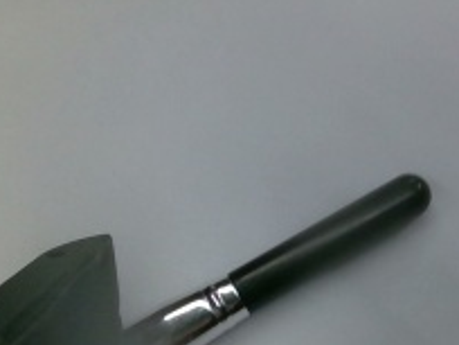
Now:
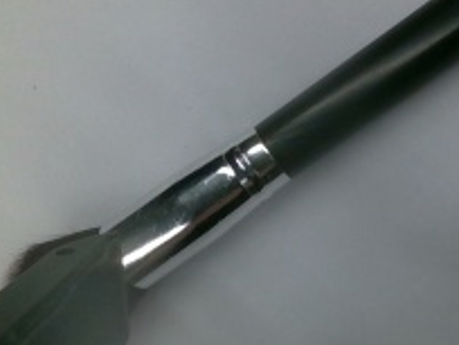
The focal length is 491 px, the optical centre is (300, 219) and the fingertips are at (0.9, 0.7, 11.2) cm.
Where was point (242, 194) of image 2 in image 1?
[213, 321]
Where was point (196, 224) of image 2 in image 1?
[175, 340]
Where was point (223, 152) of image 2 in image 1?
[202, 288]
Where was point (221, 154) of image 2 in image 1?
[201, 290]
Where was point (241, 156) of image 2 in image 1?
[215, 293]
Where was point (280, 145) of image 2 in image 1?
[245, 286]
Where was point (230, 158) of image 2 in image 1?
[207, 293]
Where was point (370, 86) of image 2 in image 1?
[313, 250]
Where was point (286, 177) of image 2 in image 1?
[247, 311]
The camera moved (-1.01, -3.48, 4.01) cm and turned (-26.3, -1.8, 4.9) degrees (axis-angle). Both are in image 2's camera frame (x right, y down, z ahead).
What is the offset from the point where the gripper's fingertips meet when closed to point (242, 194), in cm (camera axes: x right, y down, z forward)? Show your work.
In image 1: (213, 321)
Lens distortion: small
Without the rotation = (213, 321) rotated by (26.3, 1.8, -4.9) degrees = (228, 98)
Parallax in y = 98 - 194 = -96 px
Pixels from centre = 98 - 219 = -121 px
Depth = (focal length * move down - pixels from centre * move ahead) / parallax = (491 * (-3.48) - (-121) * 4.01) / (-96) = (-1708.68 - (-485.21)) / (-96) = -1223.47 / (-96) = 12.7 cm
Right of the camera = (x - centre x) * depth / focal length = (242 - 300) * 12.7 / 491 = -1.5 cm
Down from the camera = (y - centre y) * depth / focal length = (194 - 219) * 12.7 / 491 = -0.6 cm
Offset = (right, down, depth) - fingertips = (-1.5, -0.6, 12.7) - (0.9, 0.7, 11.2) = (-2.4, -1.3, 1.5) cm
Between the fingers? no
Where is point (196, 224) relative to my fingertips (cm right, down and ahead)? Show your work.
In image 1: (175, 340)
Lens distortion: small
Without the rotation = (175, 340) rotated by (26.3, 1.8, -4.9) degrees = (194, 120)
Parallax in y = 120 - 224 = -104 px
Pixels from centre = 120 - 219 = -99 px
Depth = (focal length * move down - pixels from centre * move ahead) / parallax = (491 * (-3.48) - (-99) * 4.01) / (-104) = (-1708.68 - (-396.99)) / (-104) = -1311.69 / (-104) = 12.6 cm
Right of the camera = (x - centre x) * depth / focal length = (196 - 300) * 12.6 / 491 = -2.7 cm
Down from the camera = (y - centre y) * depth / focal length = (224 - 219) * 12.6 / 491 = 0.1 cm
Offset = (right, down, depth) - fingertips = (-2.7, 0.1, 12.6) - (0.9, 0.7, 11.2) = (-3.6, -0.6, 1.4) cm
Between the fingers? maybe
